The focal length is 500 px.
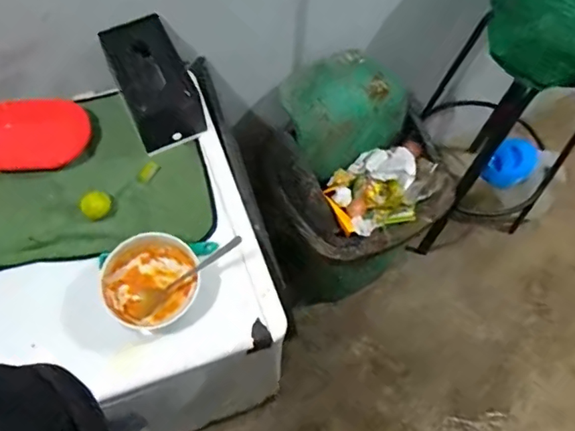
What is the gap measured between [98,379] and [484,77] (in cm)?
130.3

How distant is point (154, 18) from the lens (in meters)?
0.802

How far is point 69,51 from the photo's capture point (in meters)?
0.777

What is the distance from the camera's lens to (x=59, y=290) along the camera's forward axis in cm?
69.8

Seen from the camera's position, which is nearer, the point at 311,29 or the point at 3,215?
the point at 3,215

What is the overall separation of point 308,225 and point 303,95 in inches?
10.82

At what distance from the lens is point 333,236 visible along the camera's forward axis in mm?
1093

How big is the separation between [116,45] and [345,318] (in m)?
0.996

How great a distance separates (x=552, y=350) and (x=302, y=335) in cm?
75.6

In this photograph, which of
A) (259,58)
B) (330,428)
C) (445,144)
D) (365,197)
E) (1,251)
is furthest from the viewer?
(445,144)

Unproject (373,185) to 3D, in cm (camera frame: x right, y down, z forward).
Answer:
(18.8, -6.7, 112.0)

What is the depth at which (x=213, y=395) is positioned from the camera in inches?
46.06

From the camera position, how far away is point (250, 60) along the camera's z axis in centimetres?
99.1

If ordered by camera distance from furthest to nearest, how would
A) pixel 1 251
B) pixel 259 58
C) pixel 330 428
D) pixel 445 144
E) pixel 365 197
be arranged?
pixel 445 144 → pixel 330 428 → pixel 365 197 → pixel 259 58 → pixel 1 251

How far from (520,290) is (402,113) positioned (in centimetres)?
93.3

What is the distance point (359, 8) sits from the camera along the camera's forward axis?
1.065 meters

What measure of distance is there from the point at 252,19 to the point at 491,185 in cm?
90.3

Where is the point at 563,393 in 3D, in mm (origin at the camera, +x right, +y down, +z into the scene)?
(792, 513, 1514)

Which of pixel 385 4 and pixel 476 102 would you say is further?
pixel 476 102

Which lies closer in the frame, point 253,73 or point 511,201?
point 253,73

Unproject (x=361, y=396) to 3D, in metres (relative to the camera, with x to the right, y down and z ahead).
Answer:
(0.206, 0.506, 1.421)

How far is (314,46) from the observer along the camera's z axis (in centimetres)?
108.0

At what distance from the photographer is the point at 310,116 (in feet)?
3.440
